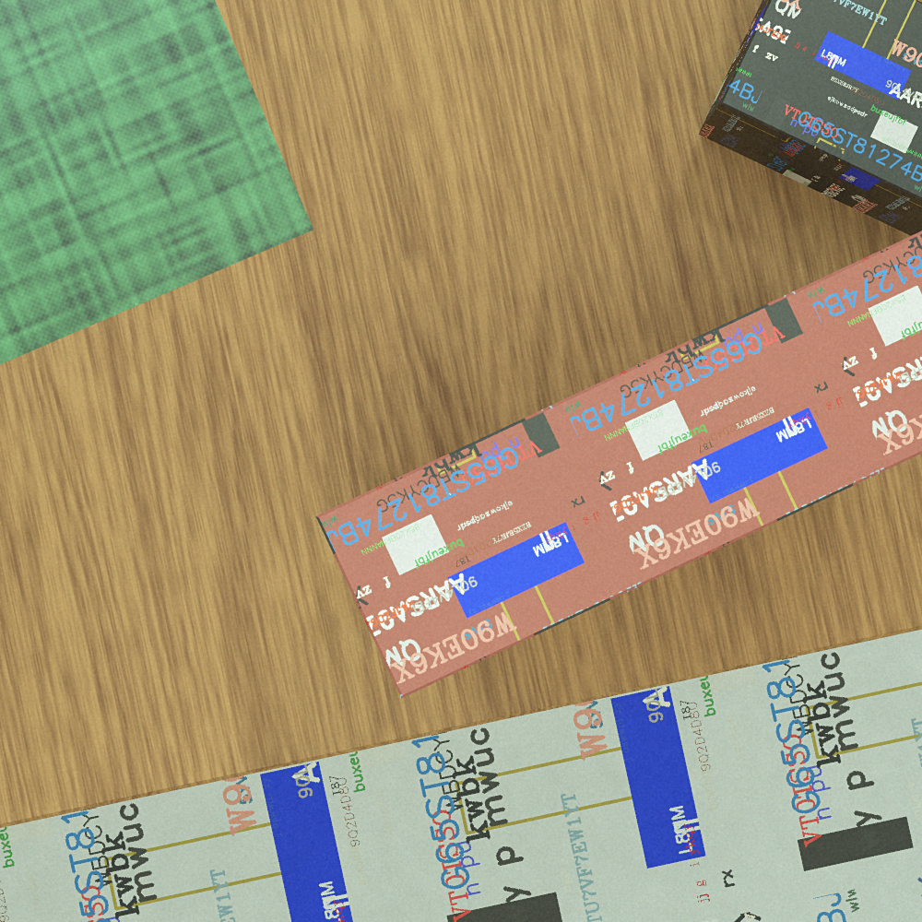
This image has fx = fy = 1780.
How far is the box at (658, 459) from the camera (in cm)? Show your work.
Real span ≈ 5.7 cm
Endpoints: (618, 373), (703, 555)
Apparent span = sqrt((703 - 618)^2 + (555 - 373)^2) = 201 px
Distance = focal length * real span / apparent span = 1780 * 5.7 / 201 = 50.5 cm
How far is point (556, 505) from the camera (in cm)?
50.5
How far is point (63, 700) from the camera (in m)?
0.765
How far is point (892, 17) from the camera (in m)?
0.702
